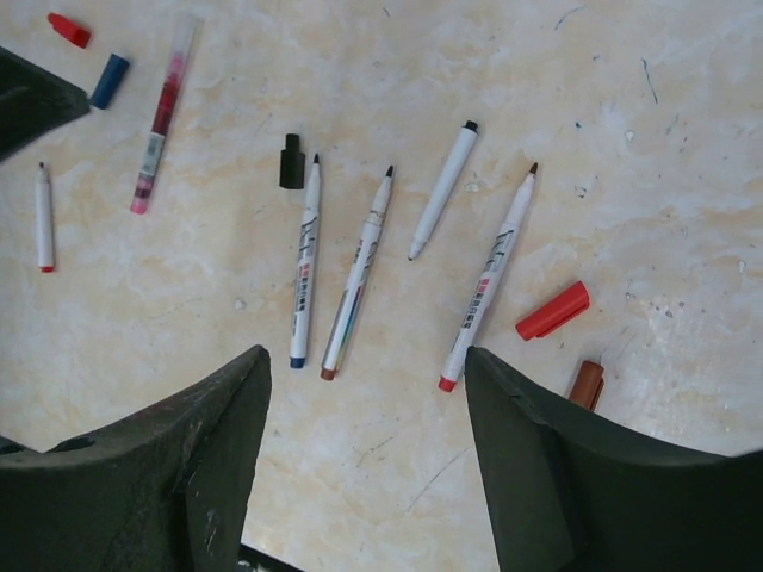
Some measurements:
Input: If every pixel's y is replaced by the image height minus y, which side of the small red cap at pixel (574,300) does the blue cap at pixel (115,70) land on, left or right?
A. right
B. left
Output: B
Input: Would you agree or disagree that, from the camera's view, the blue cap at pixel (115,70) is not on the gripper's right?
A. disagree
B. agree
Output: B
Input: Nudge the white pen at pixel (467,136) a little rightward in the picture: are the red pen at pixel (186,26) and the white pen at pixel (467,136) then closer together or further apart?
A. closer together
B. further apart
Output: B
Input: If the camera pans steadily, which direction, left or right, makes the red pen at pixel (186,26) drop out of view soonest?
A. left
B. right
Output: B
